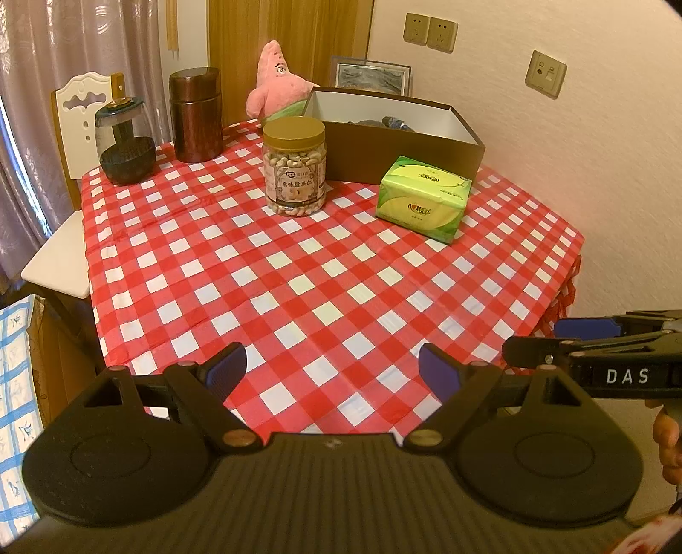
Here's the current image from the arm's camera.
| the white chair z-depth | 0.76 m |
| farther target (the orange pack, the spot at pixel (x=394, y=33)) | not found |
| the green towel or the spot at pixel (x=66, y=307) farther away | green towel not visible |
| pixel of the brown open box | (x=409, y=149) |
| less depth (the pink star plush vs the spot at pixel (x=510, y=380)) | the spot at pixel (x=510, y=380) |
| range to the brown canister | 0.54 m |
